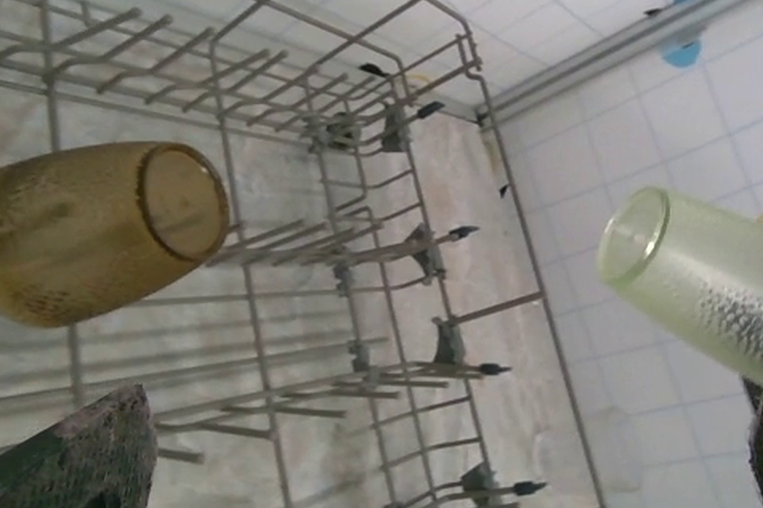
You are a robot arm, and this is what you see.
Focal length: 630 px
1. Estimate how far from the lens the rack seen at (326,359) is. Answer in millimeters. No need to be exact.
473 millimeters
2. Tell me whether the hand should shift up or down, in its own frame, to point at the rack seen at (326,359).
down
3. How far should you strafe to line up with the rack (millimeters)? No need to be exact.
left: 94 millimeters
